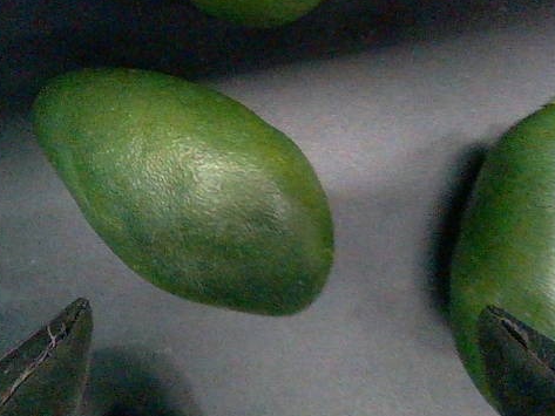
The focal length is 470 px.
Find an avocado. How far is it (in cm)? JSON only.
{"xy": [188, 190], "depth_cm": 11.1}
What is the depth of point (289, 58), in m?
0.162
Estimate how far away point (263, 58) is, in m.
0.162
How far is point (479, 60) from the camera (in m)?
0.160
